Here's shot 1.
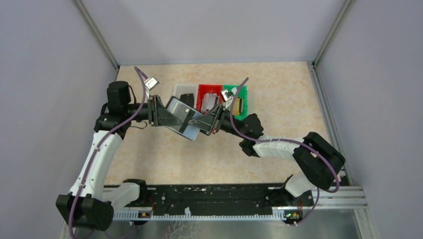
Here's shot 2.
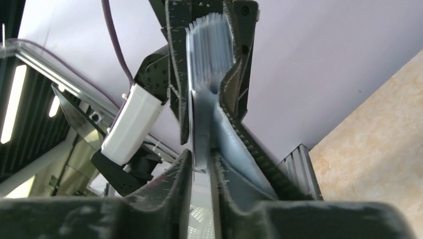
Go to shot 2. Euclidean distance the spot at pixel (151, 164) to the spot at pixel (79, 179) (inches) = 178.8
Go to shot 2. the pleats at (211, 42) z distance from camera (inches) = 5.5
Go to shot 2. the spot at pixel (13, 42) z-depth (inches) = 28.8
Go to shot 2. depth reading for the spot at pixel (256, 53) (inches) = 25.1
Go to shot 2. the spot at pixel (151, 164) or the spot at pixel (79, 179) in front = spot at pixel (151, 164)
